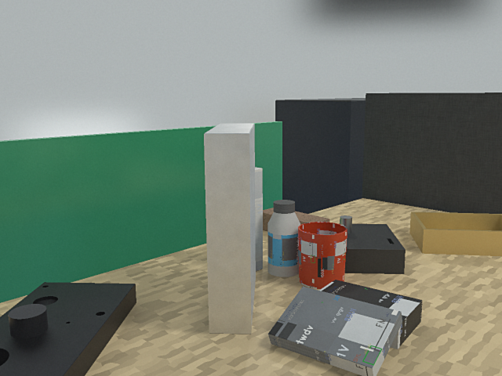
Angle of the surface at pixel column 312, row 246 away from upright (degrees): 1 deg
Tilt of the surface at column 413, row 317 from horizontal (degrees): 90 deg
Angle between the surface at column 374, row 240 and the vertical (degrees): 90 deg
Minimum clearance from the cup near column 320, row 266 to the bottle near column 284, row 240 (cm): 0.6 cm
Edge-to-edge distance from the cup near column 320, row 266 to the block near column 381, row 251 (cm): 0.7 cm
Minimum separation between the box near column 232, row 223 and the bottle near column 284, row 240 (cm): 2.8 cm
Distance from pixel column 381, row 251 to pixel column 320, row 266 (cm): 10.7 cm
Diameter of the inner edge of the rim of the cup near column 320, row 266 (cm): 6.1 cm
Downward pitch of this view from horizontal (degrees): 11 deg
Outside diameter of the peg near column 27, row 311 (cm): 3.4 cm
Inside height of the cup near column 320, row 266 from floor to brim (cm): 7.2 cm
